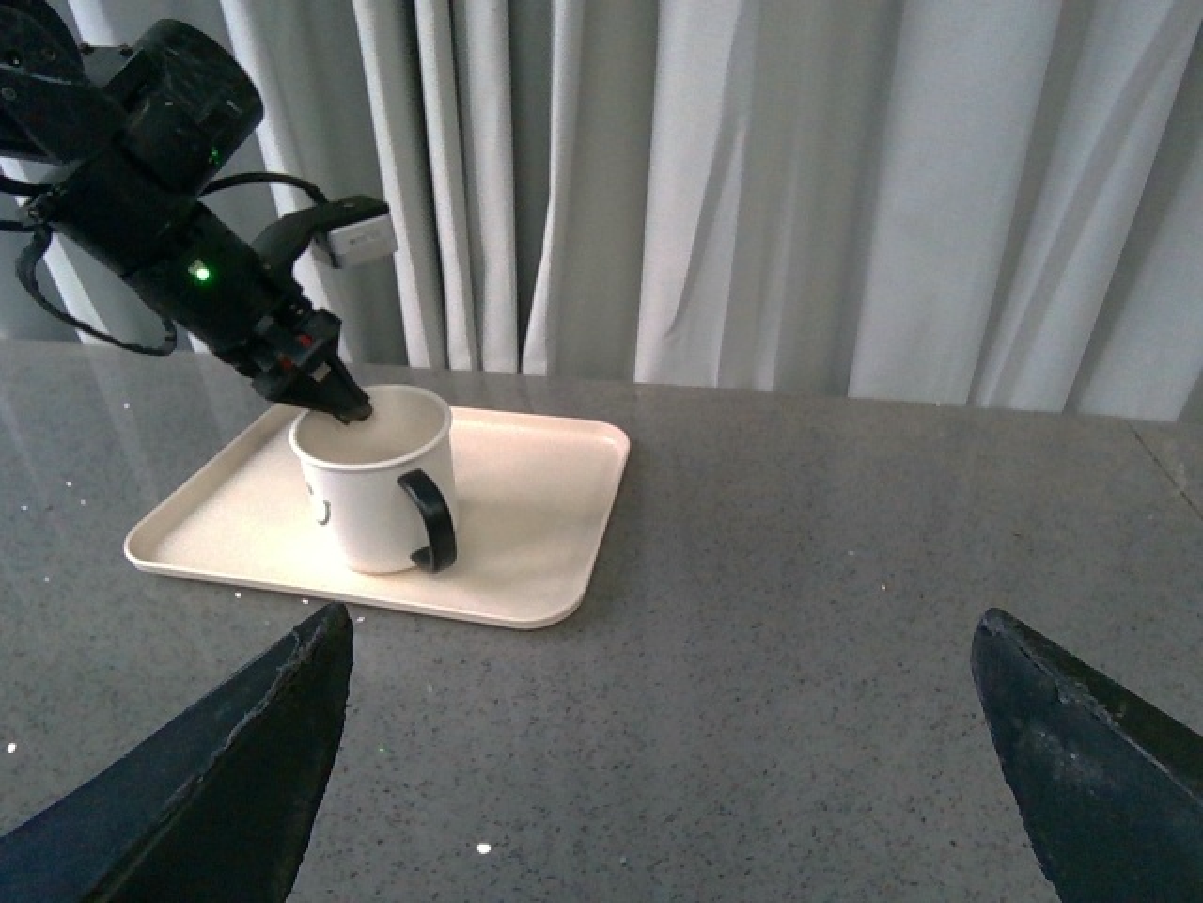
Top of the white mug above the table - 89 millimetres
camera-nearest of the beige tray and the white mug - The white mug
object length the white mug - 117 millimetres
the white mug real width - 82 millimetres
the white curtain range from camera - 535 millimetres
